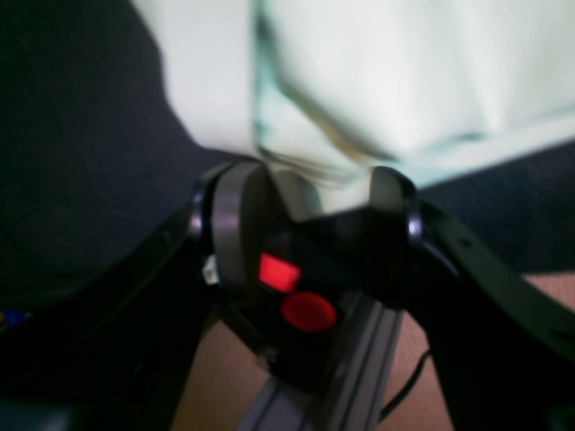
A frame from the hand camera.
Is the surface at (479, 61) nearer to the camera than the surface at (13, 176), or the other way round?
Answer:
The surface at (479, 61).
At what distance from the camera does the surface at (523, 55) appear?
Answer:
~0.095 meters.
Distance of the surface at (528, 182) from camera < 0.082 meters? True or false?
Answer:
False.
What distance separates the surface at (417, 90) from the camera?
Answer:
~0.098 meters.
